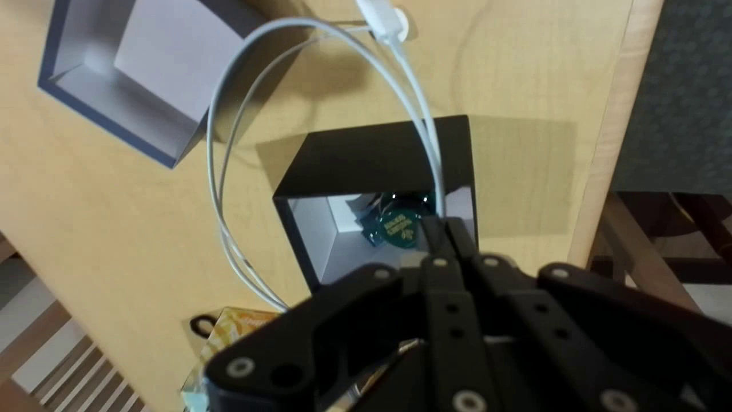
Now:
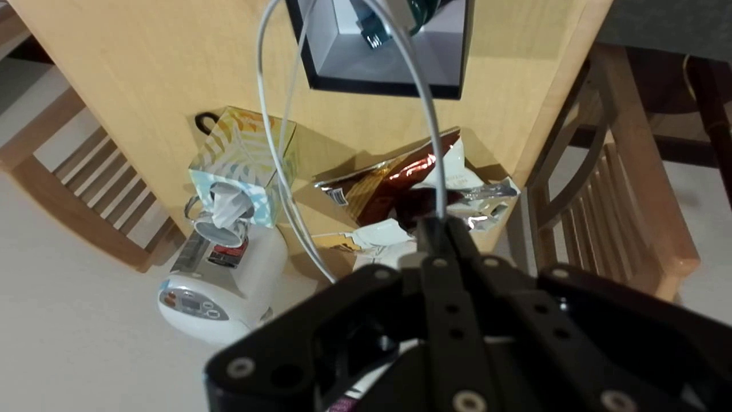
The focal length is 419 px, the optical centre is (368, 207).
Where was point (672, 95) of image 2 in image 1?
[669, 219]
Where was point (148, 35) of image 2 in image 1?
[142, 249]
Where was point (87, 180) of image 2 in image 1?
[70, 394]
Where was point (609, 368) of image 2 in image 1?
on the gripper
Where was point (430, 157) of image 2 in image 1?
hidden
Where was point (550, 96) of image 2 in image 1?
hidden
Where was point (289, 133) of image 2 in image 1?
hidden
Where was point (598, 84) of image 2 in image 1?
[601, 230]
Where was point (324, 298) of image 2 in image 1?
on the gripper
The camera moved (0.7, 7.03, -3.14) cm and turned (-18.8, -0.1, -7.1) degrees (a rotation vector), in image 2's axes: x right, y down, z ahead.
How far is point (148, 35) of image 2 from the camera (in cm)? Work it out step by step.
Same point in image 1: (142, 249)
Lens distortion: small
With the camera's turn undone = (142, 249) rotated by (18.8, 0.1, 7.1) degrees = (141, 80)
Disparity in y = 80 - 35 = 45 px
Pixels from centre = 80 - 207 = -127 px
Depth = (focal length * move down - pixels from centre * move ahead) / disparity = (419 * 7.03 - (-127) * (-3.14)) / 45 = (2945.57 - 398.78) / 45 = 2546.79 / 45 = 56.6 cm
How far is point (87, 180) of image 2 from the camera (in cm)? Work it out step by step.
Same point in image 1: (70, 394)
Lens distortion: small
With the camera's turn undone = (70, 394) rotated by (18.8, 0.1, 7.1) degrees = (81, 211)
Disparity in y = 211 - 180 = 31 px
Pixels from centre = 211 - 207 = 4 px
Depth = (focal length * move down - pixels from centre * move ahead) / disparity = (419 * 7.03 - 4 * (-3.14)) / 31 = (2945.57 - (-12.56)) / 31 = 2958.13 / 31 = 95.4 cm
